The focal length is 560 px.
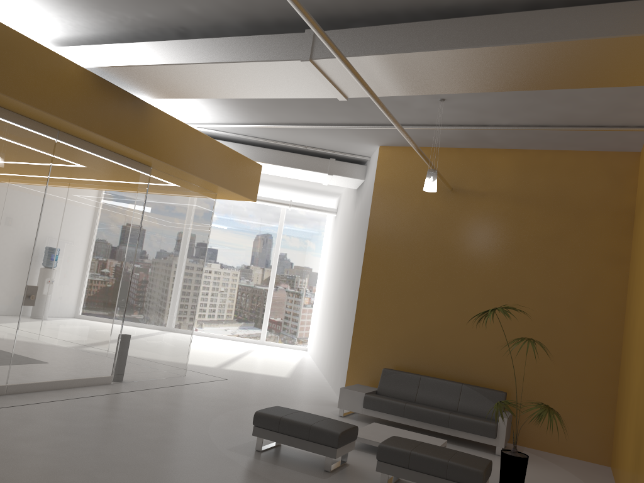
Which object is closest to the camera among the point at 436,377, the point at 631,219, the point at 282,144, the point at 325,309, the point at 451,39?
the point at 451,39

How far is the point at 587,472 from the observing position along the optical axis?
23.6ft

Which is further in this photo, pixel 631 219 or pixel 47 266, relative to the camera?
pixel 631 219

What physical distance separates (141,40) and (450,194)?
17.1 ft

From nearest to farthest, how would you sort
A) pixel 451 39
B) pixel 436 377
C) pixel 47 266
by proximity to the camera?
pixel 451 39 < pixel 47 266 < pixel 436 377

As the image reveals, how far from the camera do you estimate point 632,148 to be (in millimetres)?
8062

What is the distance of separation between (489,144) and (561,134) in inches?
46.9

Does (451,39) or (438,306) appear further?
(438,306)

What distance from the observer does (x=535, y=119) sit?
7.52 m

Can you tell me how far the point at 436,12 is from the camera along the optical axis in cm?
524

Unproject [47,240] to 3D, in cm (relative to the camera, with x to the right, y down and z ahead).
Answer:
(-345, -1, 701)

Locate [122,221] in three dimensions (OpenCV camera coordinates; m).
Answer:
(-2.90, -0.30, 8.12)

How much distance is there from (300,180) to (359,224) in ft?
11.8

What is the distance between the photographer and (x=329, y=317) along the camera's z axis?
42.7 ft

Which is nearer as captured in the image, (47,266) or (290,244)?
(47,266)

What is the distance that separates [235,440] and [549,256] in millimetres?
5328

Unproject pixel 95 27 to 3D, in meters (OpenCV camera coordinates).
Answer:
(-2.73, -2.58, 6.71)

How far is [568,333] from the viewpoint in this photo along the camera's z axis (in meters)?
8.18

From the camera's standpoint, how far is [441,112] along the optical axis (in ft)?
25.5

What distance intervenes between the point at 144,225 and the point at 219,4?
12.9 ft

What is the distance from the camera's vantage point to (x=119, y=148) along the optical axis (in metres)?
7.55

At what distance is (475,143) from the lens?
29.3ft

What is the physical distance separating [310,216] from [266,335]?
400cm
